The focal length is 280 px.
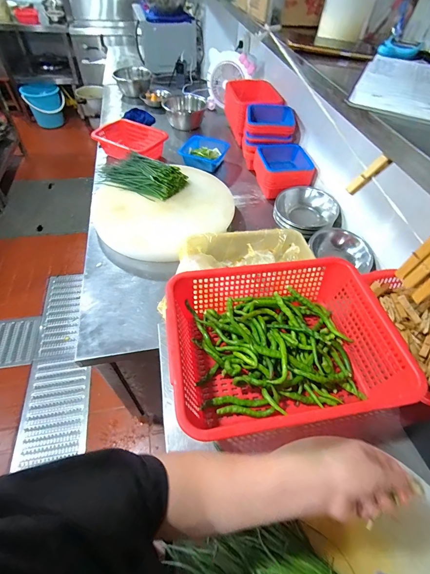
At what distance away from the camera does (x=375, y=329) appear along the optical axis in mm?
524

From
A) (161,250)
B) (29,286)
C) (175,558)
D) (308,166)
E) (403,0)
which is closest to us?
(175,558)

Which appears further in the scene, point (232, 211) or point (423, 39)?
point (232, 211)

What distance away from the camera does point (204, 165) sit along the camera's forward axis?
1.145m

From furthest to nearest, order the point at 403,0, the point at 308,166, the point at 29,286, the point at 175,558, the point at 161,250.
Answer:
the point at 29,286, the point at 308,166, the point at 161,250, the point at 403,0, the point at 175,558

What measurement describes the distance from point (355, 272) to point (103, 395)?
1381 millimetres

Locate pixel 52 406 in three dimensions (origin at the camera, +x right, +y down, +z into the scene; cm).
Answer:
(-79.1, 58.2, 137.9)

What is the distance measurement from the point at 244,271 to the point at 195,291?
0.107m

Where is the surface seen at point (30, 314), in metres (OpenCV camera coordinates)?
(-1.225, 0.180, 1.880)

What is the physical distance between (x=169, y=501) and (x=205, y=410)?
9.26 inches

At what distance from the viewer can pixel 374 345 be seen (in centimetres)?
52.7

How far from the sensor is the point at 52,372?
148.3 cm

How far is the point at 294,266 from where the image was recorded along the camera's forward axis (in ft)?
1.916

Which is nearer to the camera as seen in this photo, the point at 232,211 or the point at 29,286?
the point at 232,211

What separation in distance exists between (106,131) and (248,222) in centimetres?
80.7

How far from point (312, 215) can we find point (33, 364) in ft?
5.058

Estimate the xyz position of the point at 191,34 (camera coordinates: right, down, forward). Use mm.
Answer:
(-143, -1528, 1714)

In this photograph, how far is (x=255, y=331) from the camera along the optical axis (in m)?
0.567

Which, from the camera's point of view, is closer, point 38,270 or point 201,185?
point 201,185

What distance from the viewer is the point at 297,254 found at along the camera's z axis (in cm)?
74.9

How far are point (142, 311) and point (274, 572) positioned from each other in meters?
0.558

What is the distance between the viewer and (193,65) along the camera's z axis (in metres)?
1.780

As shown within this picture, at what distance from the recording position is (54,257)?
1.978 m
